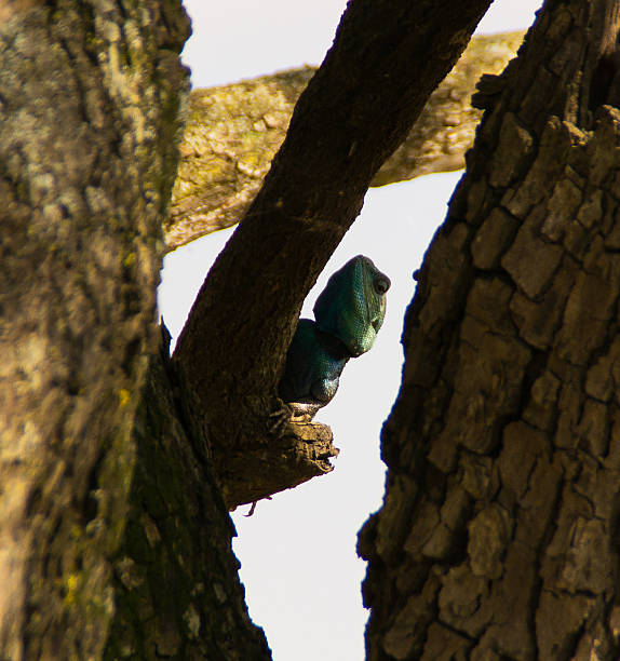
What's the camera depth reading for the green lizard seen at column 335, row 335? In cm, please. ~45.7 centimeters
